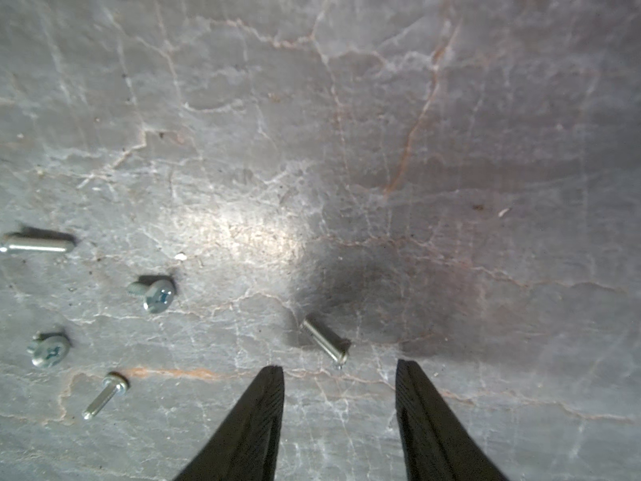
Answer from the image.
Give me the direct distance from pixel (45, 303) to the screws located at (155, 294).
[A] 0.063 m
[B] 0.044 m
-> A
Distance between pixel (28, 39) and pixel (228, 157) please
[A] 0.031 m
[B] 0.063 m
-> B
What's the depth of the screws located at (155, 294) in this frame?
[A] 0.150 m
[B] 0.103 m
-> B
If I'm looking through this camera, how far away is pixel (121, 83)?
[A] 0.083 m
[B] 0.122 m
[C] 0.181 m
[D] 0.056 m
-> A
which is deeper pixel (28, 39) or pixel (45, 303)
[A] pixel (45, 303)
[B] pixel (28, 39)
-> A
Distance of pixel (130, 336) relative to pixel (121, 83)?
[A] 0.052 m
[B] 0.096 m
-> B
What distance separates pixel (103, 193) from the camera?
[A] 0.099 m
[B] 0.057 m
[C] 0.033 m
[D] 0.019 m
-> A
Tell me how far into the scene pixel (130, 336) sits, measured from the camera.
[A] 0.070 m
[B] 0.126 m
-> B
